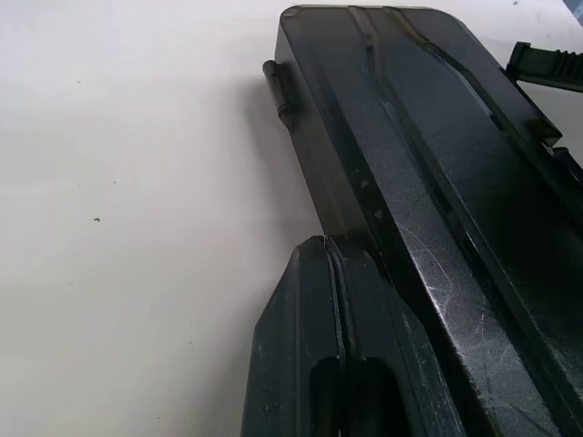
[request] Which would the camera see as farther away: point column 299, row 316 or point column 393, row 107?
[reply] point column 393, row 107
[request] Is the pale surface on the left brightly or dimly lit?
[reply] The pale surface on the left is brightly lit.
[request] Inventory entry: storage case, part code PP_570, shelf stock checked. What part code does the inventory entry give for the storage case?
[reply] The inventory entry gives the part code PP_570.
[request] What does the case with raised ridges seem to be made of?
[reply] It seems to be made of hard, shiny plastic.
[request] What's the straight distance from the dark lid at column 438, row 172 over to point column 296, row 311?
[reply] 5.5 centimeters
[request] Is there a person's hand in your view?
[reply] No, there is no hand in view.
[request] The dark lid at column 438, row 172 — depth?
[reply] 9.2 centimeters
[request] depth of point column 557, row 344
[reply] 7.1 centimeters
